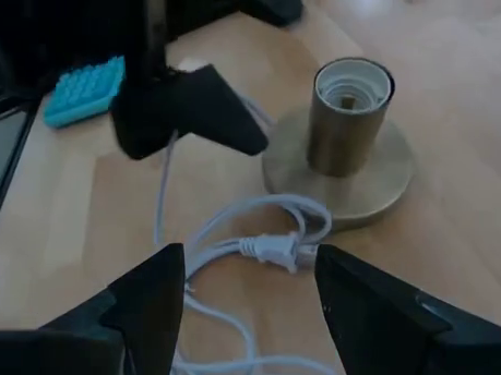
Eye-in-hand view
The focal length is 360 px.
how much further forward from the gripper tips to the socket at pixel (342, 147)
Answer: About 11.7 cm.
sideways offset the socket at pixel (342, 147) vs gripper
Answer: My estimate is 6.4 cm right.
